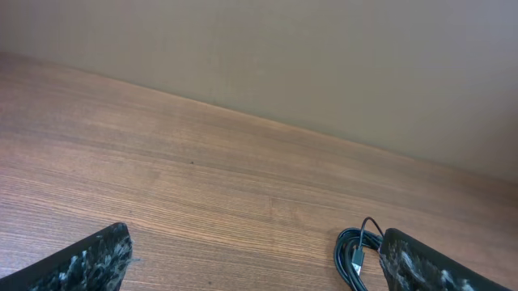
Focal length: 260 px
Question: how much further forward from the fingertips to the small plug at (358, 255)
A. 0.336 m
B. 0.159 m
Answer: B. 0.159 m

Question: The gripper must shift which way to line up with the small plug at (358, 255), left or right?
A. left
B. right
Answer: B. right

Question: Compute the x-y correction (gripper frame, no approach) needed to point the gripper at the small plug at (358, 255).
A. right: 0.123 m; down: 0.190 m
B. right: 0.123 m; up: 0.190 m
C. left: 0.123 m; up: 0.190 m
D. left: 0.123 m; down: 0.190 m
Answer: A. right: 0.123 m; down: 0.190 m

